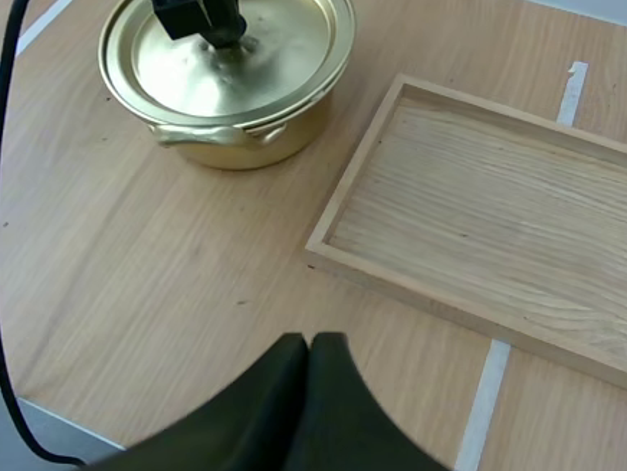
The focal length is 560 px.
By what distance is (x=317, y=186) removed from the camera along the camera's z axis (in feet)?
1.32

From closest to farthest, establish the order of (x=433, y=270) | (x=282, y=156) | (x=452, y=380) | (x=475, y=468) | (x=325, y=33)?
(x=475, y=468) → (x=452, y=380) → (x=433, y=270) → (x=325, y=33) → (x=282, y=156)

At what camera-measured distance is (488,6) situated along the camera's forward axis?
18.60 inches

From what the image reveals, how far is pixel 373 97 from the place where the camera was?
0.44 metres

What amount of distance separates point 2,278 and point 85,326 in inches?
2.82

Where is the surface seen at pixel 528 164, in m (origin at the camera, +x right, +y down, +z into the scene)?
(0.154, -0.050, 0.383)

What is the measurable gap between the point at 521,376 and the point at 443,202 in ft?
0.41

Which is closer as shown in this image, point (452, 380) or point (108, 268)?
point (452, 380)

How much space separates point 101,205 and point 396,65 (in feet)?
0.82

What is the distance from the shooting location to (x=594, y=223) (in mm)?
357

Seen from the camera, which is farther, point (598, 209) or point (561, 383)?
point (598, 209)

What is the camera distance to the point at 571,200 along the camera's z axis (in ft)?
1.20

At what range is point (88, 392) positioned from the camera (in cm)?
35.0

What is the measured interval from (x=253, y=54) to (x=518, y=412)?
276mm

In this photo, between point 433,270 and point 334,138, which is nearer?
point 433,270

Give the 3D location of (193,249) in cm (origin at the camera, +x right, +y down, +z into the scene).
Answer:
(-8.0, 0.9, 38.8)

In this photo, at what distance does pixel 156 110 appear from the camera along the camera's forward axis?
1.148ft

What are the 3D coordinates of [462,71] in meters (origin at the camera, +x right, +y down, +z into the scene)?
(0.122, -0.134, 0.440)

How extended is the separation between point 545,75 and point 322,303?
0.857 feet

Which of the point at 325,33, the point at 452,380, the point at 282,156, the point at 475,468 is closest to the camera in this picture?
the point at 475,468

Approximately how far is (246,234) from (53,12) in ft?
0.98

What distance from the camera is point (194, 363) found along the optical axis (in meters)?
0.35

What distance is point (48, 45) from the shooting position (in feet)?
1.62
